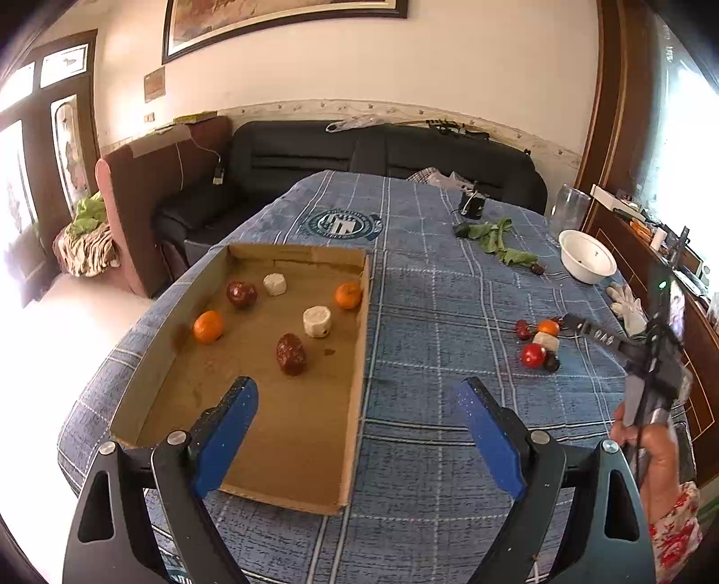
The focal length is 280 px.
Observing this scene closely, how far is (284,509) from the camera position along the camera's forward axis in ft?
0.514

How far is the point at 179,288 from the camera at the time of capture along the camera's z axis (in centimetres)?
33.0

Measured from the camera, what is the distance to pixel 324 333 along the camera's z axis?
28.7cm

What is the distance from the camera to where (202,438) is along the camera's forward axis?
0.067 m

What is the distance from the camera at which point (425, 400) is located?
0.247m

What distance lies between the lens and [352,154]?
4.265 feet

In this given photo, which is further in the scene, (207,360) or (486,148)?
(486,148)

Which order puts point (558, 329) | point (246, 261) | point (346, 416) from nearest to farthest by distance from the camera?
point (346, 416) → point (558, 329) → point (246, 261)

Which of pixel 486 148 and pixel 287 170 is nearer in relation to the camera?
pixel 486 148

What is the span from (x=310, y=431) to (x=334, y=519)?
0.079 metres

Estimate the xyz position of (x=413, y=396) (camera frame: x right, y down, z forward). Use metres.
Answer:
(0.052, 0.090, 0.250)

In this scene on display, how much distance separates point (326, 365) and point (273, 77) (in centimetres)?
188.5

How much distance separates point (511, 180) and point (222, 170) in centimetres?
166.3

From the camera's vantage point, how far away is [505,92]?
1.072 m

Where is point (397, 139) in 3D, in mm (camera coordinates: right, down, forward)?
(204, -842, 1241)

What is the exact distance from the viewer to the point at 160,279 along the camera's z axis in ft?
4.489

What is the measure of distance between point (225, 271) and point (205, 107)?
201.7cm

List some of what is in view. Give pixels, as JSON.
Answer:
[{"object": "cardboard tray", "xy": [355, 360]}]
